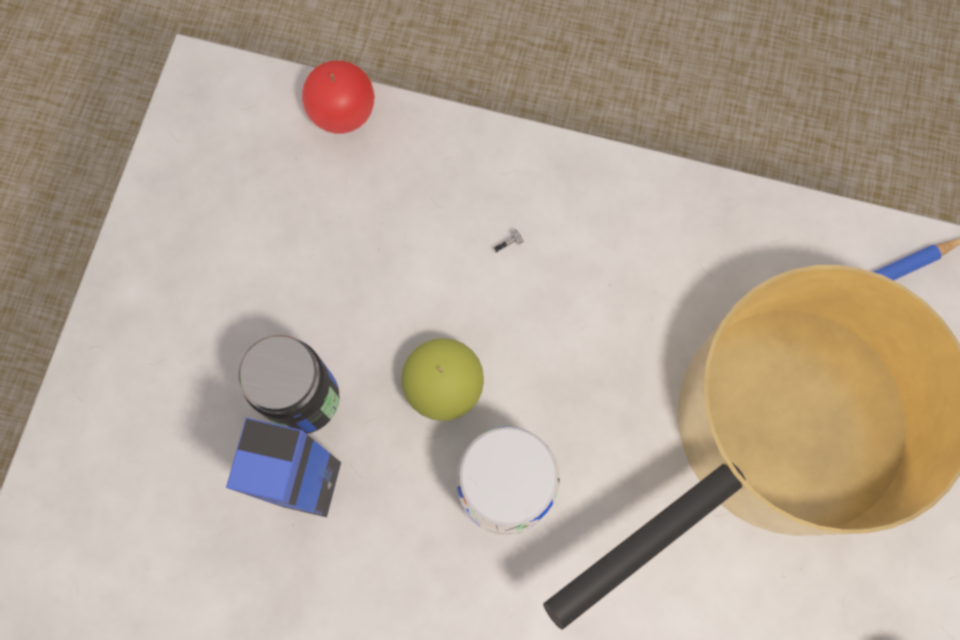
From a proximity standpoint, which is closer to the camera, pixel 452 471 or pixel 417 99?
pixel 452 471

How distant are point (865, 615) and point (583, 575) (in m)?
0.277

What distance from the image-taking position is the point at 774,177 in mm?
1749

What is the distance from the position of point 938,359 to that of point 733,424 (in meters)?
0.166

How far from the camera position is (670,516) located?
69.3 cm

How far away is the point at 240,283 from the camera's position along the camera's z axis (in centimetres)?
86.6

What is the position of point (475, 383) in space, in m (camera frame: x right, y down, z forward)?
(-0.004, 0.051, 0.792)

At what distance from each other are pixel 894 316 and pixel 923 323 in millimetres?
29

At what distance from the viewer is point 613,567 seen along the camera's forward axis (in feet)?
2.208

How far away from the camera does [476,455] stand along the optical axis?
715 mm

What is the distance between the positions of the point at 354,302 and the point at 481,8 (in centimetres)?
113.0

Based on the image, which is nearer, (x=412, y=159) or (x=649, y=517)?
(x=649, y=517)

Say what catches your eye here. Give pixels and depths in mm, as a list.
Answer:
- bolt (510, 241): 865 mm
- box (284, 468): 637 mm

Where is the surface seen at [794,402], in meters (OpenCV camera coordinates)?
(0.266, 0.070, 0.835)

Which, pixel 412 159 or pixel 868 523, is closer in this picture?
pixel 868 523

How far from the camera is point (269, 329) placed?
0.855m

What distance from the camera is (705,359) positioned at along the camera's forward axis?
73.9 centimetres

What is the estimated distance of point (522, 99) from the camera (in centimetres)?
178.8
